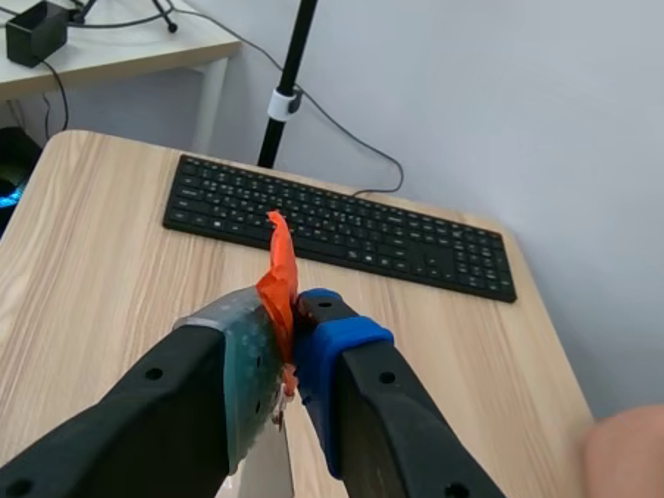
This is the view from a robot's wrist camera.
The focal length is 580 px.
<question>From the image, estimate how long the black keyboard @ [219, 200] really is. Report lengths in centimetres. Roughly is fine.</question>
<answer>Taking its longest dimension, the black keyboard @ [219, 200] measures about 41 centimetres.</answer>
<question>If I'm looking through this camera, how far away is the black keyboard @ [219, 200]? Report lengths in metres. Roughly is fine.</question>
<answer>In this image, the depth of the black keyboard @ [219, 200] is roughly 0.62 metres.</answer>
